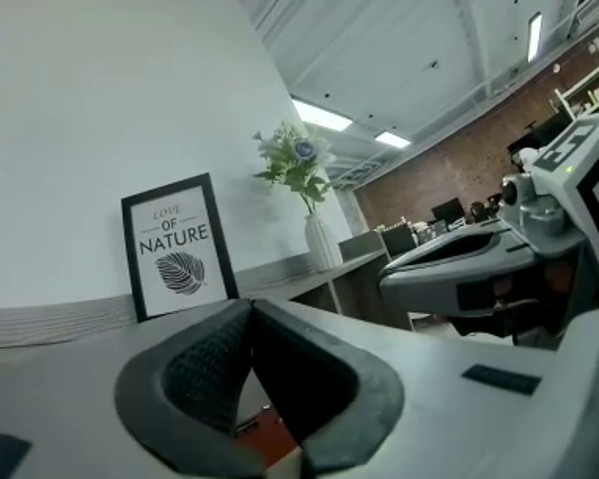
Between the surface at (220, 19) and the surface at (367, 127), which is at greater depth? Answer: Of the surface at (220, 19) and the surface at (367, 127), the one farther from the camera is the surface at (367, 127).
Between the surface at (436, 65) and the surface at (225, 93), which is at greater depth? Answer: Of the surface at (436, 65) and the surface at (225, 93), the one farther from the camera is the surface at (436, 65).
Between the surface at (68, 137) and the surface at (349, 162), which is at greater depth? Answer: Of the surface at (68, 137) and the surface at (349, 162), the one farther from the camera is the surface at (349, 162).
